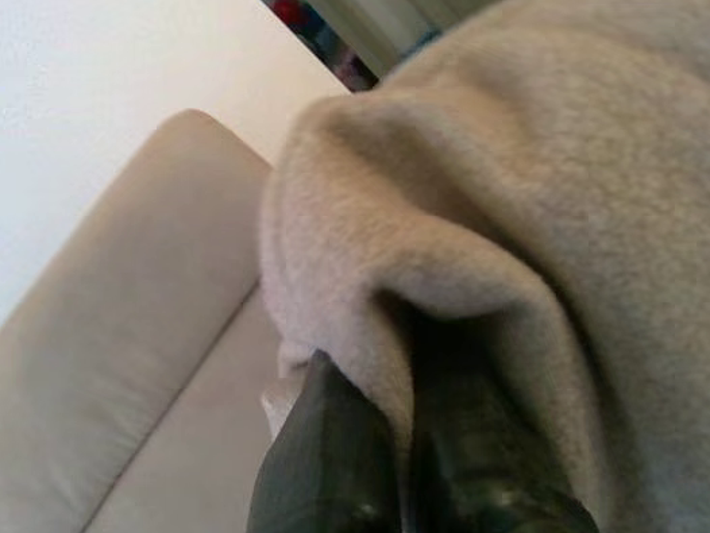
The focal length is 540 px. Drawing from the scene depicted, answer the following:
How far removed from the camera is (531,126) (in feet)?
0.24

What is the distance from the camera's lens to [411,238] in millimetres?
66

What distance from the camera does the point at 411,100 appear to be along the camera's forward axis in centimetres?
8.1

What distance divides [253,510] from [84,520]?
28.18 inches

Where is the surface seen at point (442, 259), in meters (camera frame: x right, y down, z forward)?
(0.010, -0.001, 0.064)

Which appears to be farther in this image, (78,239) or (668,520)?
(78,239)

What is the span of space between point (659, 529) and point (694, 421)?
0.02m

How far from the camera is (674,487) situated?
0.233 ft

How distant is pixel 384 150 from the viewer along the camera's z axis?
8.3 cm

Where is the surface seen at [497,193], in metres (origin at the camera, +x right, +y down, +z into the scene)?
(0.018, -0.009, 0.072)

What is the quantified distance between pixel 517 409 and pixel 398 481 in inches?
0.68

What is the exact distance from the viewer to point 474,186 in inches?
2.95

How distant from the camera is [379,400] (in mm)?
63

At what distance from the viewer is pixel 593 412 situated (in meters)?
0.07

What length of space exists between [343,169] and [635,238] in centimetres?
3.9

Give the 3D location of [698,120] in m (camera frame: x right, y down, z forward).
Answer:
(0.042, -0.018, 0.070)

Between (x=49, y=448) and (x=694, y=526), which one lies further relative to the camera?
(x=49, y=448)

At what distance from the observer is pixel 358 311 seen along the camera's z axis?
66 millimetres

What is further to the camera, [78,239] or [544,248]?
[78,239]

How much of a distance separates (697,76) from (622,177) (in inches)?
0.77
